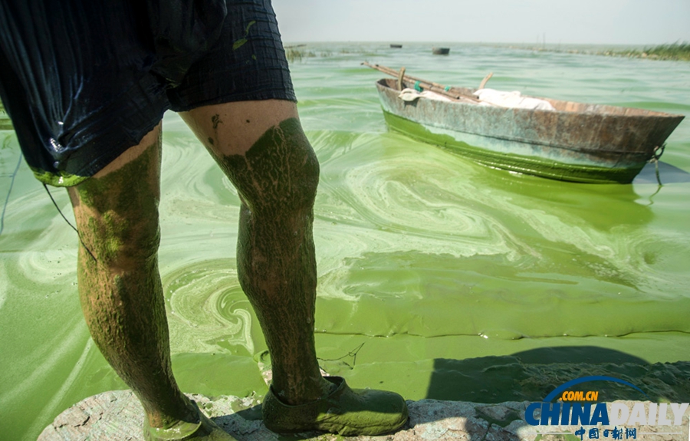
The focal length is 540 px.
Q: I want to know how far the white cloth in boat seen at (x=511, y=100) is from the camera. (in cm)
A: 474 centimeters
